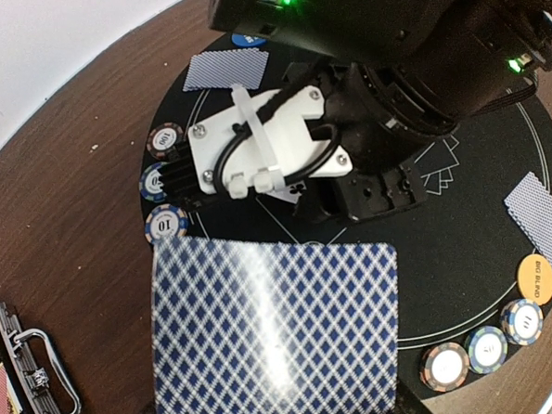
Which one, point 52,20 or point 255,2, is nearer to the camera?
point 255,2

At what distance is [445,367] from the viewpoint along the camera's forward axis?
0.194 m

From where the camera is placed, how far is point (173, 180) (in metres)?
0.146

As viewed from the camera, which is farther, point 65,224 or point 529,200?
point 65,224

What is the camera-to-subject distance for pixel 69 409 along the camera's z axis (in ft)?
0.699

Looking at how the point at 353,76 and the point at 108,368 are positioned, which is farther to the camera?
the point at 108,368

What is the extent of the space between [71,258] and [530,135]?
51.9cm

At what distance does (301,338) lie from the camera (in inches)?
2.58

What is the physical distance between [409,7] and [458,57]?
0.114 feet

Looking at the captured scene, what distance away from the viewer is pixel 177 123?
314 millimetres

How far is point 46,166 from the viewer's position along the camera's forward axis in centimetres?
32.4

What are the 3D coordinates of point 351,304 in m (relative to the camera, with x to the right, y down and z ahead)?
(0.018, 0.023, 0.069)

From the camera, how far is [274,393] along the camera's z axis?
0.202 ft

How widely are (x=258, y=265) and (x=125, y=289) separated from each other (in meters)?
0.238

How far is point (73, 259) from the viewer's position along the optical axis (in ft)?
0.893

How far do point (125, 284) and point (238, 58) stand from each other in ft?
0.903

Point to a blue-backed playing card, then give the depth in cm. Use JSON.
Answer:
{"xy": [275, 334], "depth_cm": 6.5}

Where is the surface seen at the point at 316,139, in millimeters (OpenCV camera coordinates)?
(21, -35, 159)
